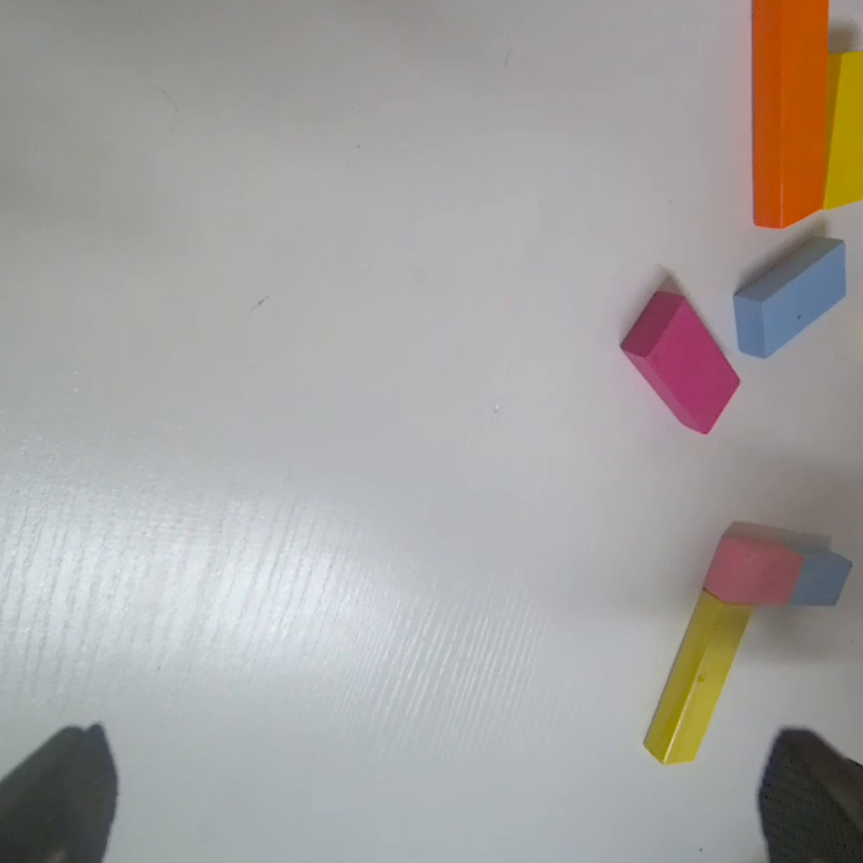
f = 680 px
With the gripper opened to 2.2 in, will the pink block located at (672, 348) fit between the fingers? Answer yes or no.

yes

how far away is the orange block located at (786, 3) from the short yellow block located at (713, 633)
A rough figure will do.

Approximately 27 cm.

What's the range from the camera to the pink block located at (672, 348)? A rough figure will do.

Approximately 27 cm.

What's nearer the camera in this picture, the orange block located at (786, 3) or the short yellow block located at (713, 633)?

The orange block is closer to the camera.

